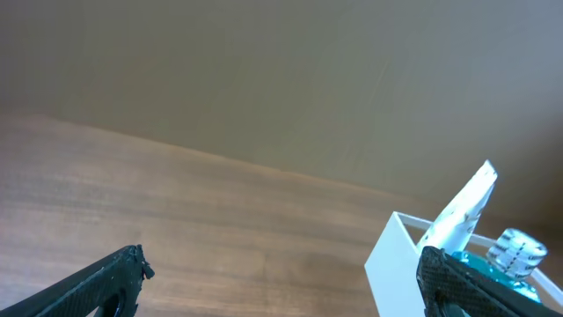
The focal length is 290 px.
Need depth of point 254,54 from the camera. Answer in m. 0.534 meters.
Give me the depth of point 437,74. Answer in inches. 23.1 inches.
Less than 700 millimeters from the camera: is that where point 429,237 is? Yes.
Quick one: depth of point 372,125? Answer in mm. 625 millimeters.
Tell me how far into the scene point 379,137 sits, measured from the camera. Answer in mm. 641 millimeters.
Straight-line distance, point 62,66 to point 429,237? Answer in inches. 25.7 inches.
